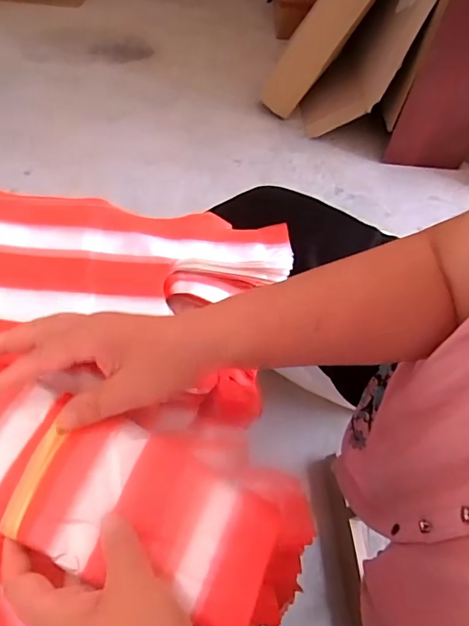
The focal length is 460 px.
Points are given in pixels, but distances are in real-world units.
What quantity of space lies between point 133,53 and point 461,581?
1936 millimetres

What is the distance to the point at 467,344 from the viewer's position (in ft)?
1.068

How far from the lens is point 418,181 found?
138.9 centimetres

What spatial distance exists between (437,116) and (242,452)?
4.216 ft

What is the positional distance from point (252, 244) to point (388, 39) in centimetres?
108.8

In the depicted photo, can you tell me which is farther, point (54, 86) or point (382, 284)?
point (54, 86)

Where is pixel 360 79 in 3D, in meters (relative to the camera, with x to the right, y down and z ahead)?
(0.378, -0.708, 1.391)

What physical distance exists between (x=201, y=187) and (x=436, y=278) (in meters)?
1.145

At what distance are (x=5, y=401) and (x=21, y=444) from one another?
0.032m

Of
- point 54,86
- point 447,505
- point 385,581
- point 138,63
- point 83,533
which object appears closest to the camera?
point 83,533

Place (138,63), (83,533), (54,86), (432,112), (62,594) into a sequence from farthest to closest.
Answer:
1. (138,63)
2. (54,86)
3. (432,112)
4. (83,533)
5. (62,594)

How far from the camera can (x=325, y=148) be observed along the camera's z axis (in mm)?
1436

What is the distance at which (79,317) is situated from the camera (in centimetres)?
35.0

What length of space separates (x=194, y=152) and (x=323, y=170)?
405 mm

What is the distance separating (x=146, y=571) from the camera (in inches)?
10.48

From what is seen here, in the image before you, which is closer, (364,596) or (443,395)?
(443,395)

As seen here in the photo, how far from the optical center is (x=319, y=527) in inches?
34.26

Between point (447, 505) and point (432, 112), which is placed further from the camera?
point (432, 112)

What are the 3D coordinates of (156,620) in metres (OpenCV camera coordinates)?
(-0.041, 0.158, 0.246)

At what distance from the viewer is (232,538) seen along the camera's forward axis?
0.990 ft

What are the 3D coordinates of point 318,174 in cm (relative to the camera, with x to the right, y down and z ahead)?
(25.1, -42.5, 140.8)

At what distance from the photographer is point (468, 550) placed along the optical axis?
31.9 cm

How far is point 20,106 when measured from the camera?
4.854ft
